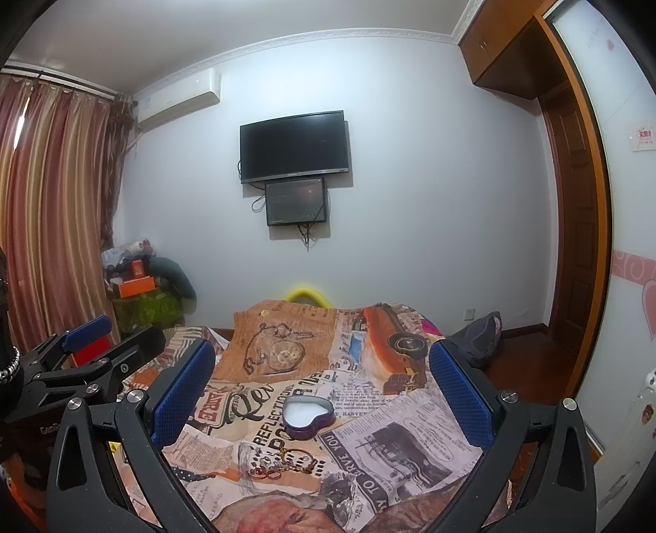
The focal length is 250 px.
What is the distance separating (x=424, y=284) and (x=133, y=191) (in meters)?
2.562

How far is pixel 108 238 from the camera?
5.520ft

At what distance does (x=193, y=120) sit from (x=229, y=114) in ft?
1.146

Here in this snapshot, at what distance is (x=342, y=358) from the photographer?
0.733m

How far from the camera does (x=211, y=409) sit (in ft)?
1.484

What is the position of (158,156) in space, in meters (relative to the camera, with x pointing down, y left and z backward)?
(-1.000, 1.391, -1.714)

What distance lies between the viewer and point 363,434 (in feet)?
1.250

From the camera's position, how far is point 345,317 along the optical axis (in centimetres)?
106.3

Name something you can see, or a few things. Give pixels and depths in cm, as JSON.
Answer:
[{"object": "dark bag", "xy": [480, 334], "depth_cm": 135.2}]

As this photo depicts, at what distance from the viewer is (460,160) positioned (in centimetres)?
144.3

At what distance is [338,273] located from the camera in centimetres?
169.6

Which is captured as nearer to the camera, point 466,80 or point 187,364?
point 187,364

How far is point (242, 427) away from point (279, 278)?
4.511 ft

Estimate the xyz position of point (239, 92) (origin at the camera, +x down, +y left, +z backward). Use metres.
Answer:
(-1.395, 0.619, -1.544)

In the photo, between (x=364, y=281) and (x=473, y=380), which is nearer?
(x=473, y=380)

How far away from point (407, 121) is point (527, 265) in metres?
1.418

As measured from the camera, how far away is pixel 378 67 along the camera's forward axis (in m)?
1.388

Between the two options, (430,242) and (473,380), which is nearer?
(473,380)
